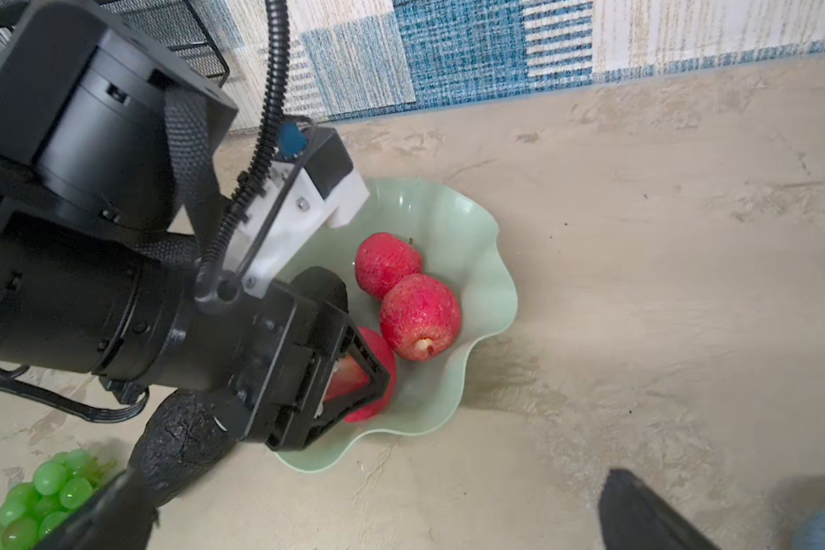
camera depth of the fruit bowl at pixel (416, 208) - 15.3in.
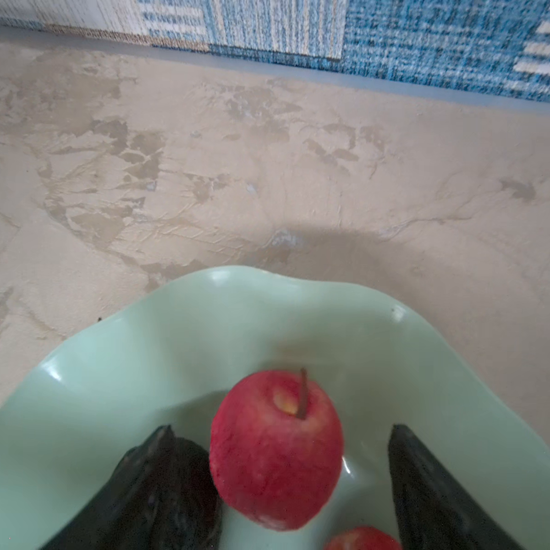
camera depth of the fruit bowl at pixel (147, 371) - 5.5in.
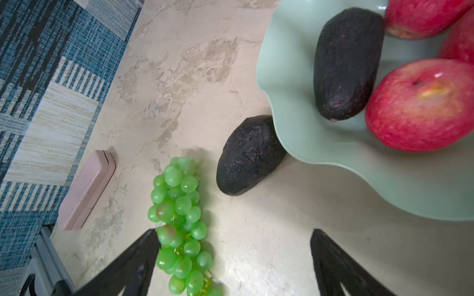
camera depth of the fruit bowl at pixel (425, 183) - 3.7in.
